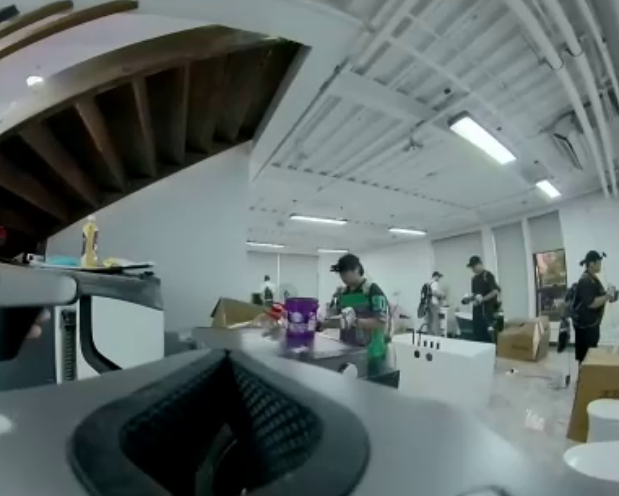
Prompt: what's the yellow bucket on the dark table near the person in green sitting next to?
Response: The bucket is purple, not yellow, and it's next to something red and an open cardboard box.

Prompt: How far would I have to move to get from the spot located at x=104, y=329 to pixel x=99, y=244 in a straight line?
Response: About 1.43 metres.

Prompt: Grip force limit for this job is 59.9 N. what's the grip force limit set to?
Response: 59.9 N

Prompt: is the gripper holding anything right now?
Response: Nothing that I can see

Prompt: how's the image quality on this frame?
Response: Soft and a bit blurry, with wide-angle distortion

